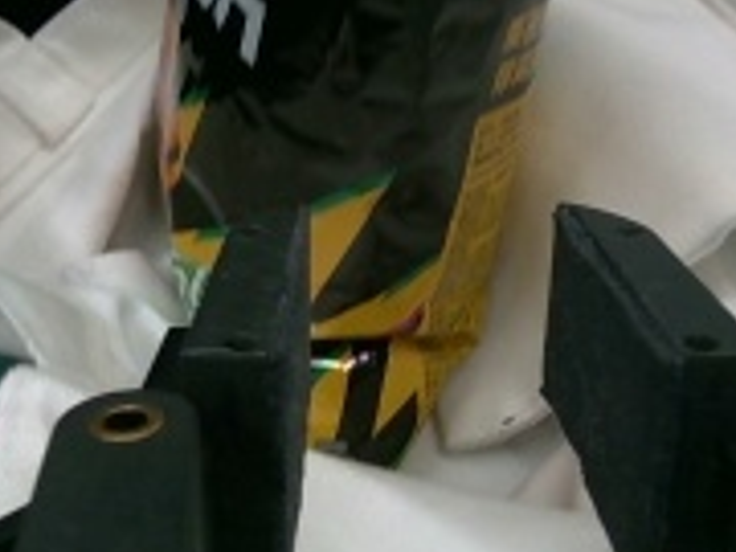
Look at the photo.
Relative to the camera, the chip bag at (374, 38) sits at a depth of 0.159 m.
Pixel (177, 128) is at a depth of 0.185 m.
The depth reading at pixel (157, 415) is 0.070 m.
